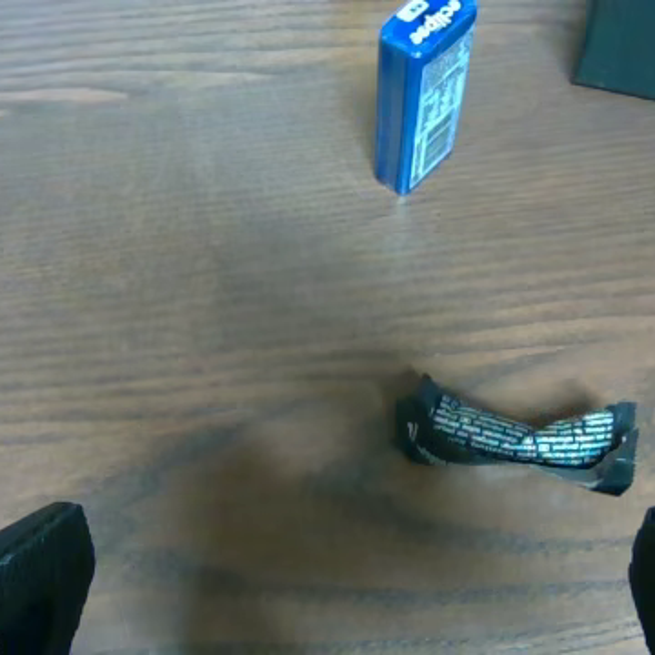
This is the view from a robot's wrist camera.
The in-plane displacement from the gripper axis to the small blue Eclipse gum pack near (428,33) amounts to 2.6 cm right and 7.4 cm up.
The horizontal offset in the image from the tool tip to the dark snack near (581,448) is 7.2 cm right.
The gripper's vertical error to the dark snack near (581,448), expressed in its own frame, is 4.5 cm down.
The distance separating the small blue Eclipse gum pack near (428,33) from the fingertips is 18.2 cm.
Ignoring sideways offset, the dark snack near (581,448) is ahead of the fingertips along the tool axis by 8.1 cm.
